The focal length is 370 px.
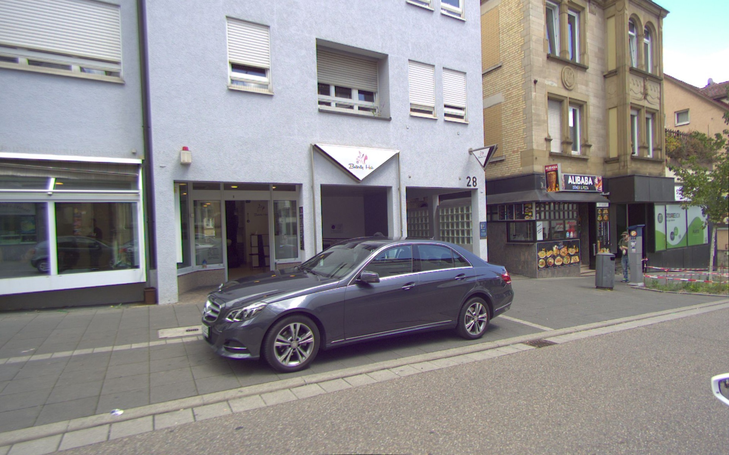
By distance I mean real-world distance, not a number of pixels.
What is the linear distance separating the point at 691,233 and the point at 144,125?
81.5ft

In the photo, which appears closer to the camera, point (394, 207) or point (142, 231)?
point (142, 231)

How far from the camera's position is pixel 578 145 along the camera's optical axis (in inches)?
589

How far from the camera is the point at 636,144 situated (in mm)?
15775

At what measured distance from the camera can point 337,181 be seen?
9.28m

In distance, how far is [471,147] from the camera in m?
11.4

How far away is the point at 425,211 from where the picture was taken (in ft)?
46.9

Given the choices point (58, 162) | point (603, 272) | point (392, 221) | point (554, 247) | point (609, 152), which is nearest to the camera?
point (58, 162)

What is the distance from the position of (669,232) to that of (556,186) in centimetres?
1052

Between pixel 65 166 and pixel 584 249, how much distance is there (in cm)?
1685

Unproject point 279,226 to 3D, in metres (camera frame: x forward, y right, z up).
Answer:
(14.48, -3.41, 0.16)

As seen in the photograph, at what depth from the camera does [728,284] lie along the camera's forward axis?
37.2ft

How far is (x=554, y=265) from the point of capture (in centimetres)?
1358

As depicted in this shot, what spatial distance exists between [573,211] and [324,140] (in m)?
10.4

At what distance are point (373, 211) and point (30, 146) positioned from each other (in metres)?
12.3

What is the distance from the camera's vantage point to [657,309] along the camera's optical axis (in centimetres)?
810

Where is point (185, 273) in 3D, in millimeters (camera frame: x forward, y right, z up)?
(8776, -4280, -974)

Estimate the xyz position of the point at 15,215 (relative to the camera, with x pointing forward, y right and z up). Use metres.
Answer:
(8.92, -8.39, 0.33)

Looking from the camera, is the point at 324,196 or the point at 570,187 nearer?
the point at 570,187

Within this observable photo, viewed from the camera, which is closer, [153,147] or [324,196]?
[153,147]

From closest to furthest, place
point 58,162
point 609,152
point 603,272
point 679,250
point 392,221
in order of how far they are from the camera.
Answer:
point 58,162 → point 392,221 → point 603,272 → point 609,152 → point 679,250

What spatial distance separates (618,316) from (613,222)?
42.9 feet

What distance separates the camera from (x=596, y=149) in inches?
604
